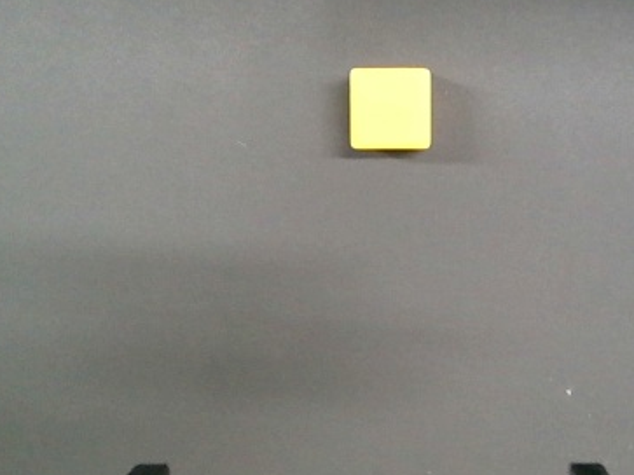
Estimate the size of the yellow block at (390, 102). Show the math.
Real size ≈ 4.9 cm
Endpoints: (390, 68), (390, 149)
Size in pixels = 149 − 68 = 81 px
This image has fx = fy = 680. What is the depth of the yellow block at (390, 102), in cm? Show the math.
Depth = focal length × real size ÷ size in pixels = 680 × 4.9 ÷ 81 = 41.1 cm
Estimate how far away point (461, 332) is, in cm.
50.0
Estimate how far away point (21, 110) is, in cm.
47.5
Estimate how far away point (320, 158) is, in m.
0.48
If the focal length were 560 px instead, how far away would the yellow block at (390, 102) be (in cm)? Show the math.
Depth = focal length × real size ÷ size in pixels = 560 × 4.9 ÷ 81 = 33.9 cm
